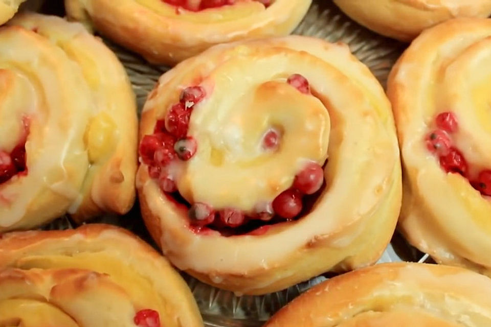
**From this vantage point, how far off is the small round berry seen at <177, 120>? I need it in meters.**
0.293 metres.

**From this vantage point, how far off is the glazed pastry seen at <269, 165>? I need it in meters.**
0.284 metres.

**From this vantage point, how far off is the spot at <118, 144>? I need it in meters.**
0.303 metres.

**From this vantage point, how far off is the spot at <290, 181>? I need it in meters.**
0.282 metres.

